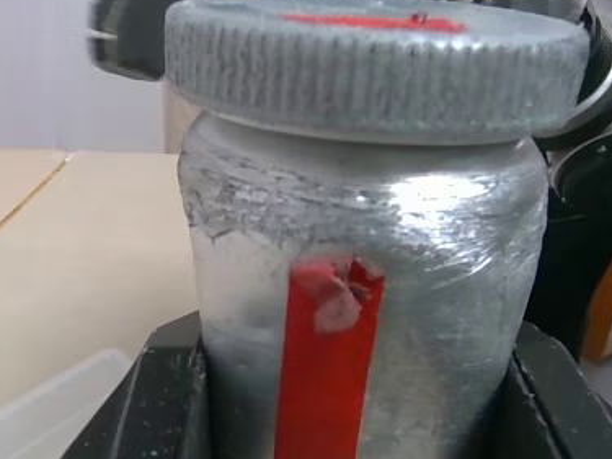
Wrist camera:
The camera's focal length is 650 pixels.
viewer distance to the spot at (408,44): 5.9 cm
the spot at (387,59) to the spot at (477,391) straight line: 3.8 cm
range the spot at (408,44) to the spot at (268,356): 3.4 cm
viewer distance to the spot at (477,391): 7.2 cm
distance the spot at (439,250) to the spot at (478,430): 2.6 cm
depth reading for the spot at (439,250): 6.5 cm
